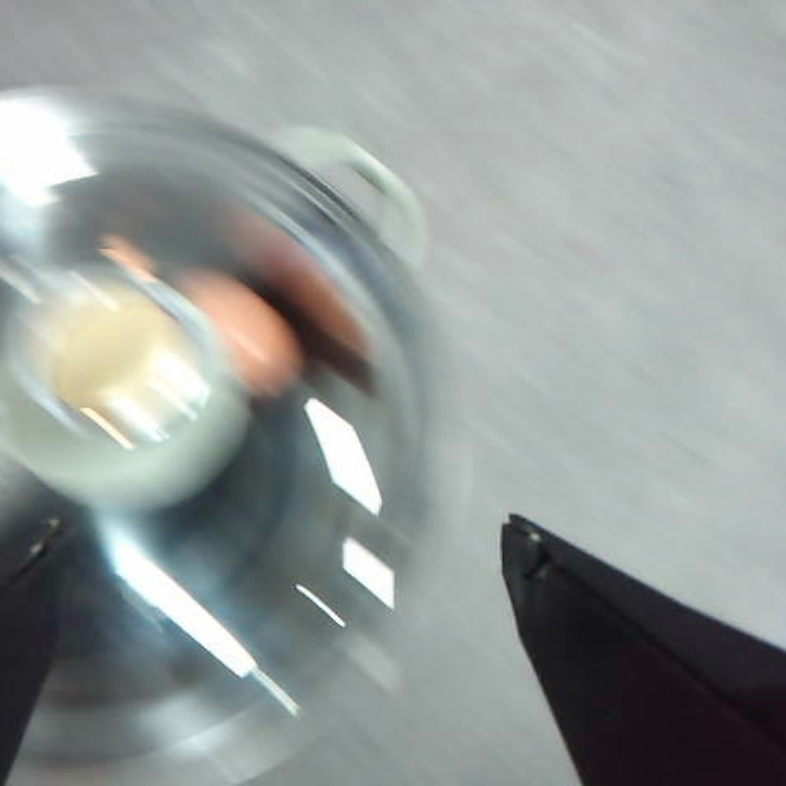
Prompt: What distance lies between the egg at (246, 328) and the tips of the gripper? Reply in plain English.
Response: About 19.5 centimeters straight-line.

